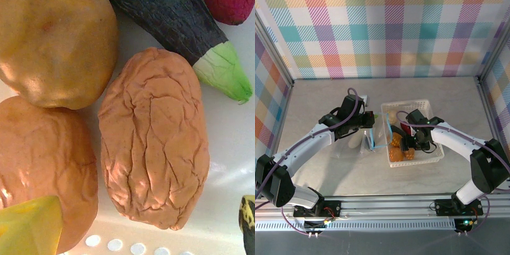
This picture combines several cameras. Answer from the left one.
(1) Give the along-axis distance from the fingertip plane to the eggplant at (161, 3).
A) 2.6 cm B) 7.7 cm C) 1.5 cm D) 4.5 cm
Solution: D
(2) need to line up on the eggplant at (161, 3), how much each way
A) right 0.5 cm and down 7.0 cm B) right 0.5 cm and up 7.0 cm
Solution: B
